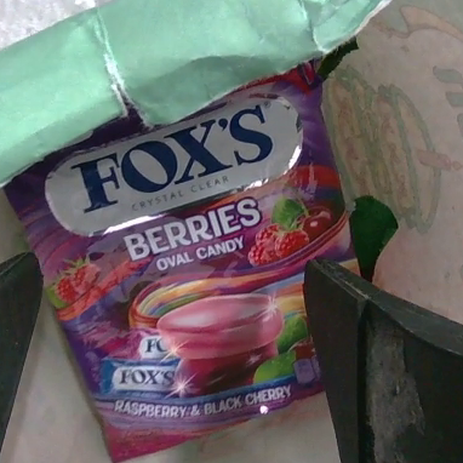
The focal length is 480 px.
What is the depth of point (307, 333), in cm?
20.0
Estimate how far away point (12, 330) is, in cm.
12.3
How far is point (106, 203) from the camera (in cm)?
18.7
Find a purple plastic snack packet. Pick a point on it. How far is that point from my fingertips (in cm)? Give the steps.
Where the fingertips would meet: at (179, 261), depth ≈ 14.9 cm
Purple plastic snack packet: at (176, 234), depth ≈ 18.9 cm
Ahead = object depth - fingertip depth = 18.9 - 14.9 = 4.0 cm
Right of the fingertips ≈ -0.2 cm
Down from the fingertips ≈ -0.6 cm
Total distance = √(ahead² + right² + down²) = √(4.0² + (-0.2)² + (-0.6)²) = 4.0 cm
